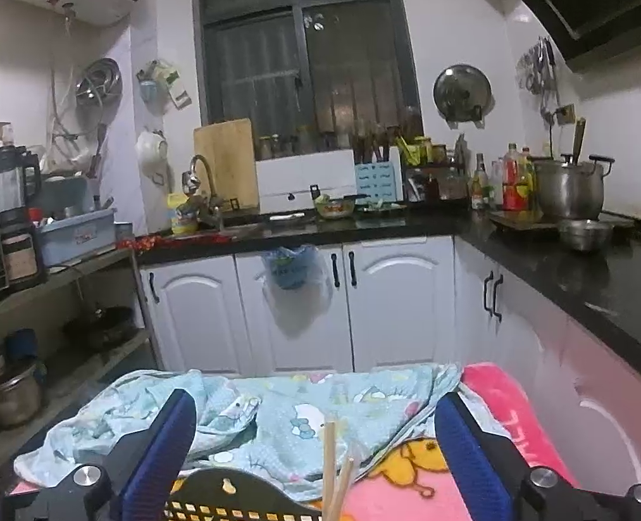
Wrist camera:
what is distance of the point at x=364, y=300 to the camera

Somewhere near 143 centimetres.

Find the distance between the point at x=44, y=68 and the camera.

I'd estimate 126 centimetres.

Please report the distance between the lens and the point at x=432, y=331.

Close to 143 centimetres.

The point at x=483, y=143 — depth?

About 175 centimetres from the camera.

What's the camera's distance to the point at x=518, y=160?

Somewhere near 140 centimetres.

